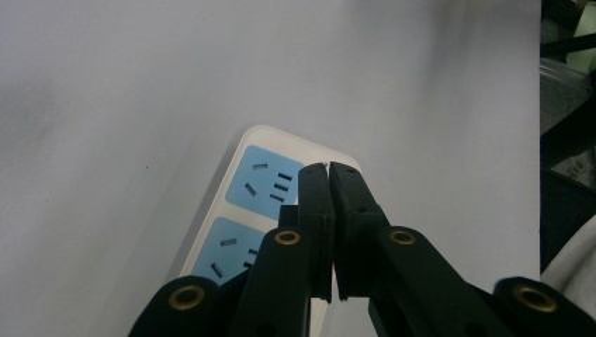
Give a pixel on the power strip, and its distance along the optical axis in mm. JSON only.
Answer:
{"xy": [263, 190], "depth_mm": 160}

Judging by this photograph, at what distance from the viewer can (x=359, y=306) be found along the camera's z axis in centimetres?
17.5

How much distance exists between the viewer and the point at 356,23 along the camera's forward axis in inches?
9.66

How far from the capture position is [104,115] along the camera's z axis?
19.2 centimetres

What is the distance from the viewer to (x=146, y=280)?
16.5cm

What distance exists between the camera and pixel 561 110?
0.991 metres

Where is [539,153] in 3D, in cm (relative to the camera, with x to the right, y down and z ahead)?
(18.1, -1.1, 22.7)

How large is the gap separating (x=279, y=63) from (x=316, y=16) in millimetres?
57

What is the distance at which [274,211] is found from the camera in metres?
0.157

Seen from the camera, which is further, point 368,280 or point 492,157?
point 492,157

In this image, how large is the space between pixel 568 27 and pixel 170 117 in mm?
1417

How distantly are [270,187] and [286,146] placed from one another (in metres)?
0.025

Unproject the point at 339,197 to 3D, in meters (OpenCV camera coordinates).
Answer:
(0.011, 0.008, 0.082)

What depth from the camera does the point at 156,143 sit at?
0.627ft

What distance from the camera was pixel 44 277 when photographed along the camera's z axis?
0.159 metres

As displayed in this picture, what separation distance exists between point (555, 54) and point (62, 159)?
4.444 ft

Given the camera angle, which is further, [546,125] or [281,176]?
[546,125]
